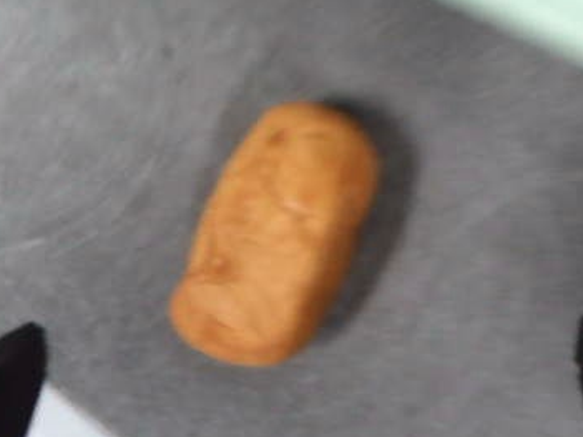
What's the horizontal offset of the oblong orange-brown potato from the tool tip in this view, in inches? About 0.3 inches to the left.
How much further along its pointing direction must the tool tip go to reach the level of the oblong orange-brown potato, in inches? 4.4 inches or so.
